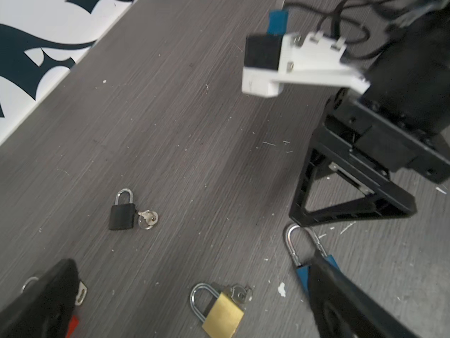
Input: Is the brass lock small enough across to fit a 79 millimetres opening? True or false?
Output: True.
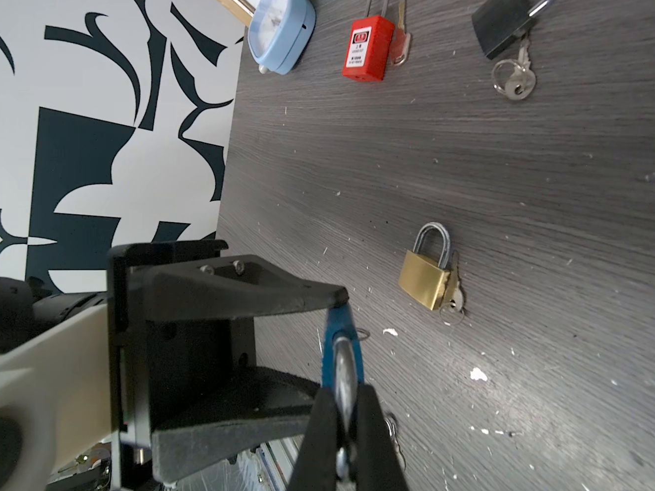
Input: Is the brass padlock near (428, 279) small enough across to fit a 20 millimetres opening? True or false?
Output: False.
